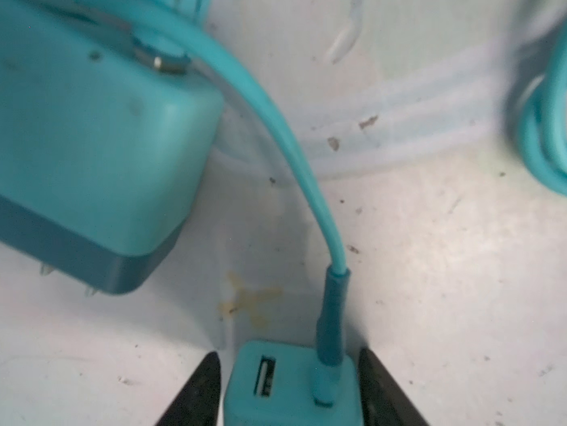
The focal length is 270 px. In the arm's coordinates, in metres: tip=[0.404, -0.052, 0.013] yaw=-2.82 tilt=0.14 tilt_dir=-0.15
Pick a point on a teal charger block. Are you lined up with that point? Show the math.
Teal charger block: at (269, 398)
Going straight down, the gripper lands at: (285, 352)
Error right in the picture ≈ -0.002 m
Error up in the picture ≈ 0.009 m, after correcting for the viewing angle (in raw pixels, the point is below the landing spot)
Picture right, in the arm's axes = (cos(yaw), sin(yaw)) = (cos(-2.82), sin(-2.82)) = (-0.949, -0.316)
Picture up, in the arm's axes = (-sin(yaw), cos(yaw)) = (0.316, -0.949)
Move = error right × picture right + error up × picture up = -0.002 × (-0.949, -0.316) + 0.009 × (0.316, -0.949) = (0.005, -0.008) m
Target = tip + move = (0.404, -0.052) + (0.005, -0.008) = (0.409, -0.060) m
Distance to move = √(0.005² + (-0.008)²) = 0.009 m
Lined up (within 0.02 m)? 0.009 < 0.02, so yes
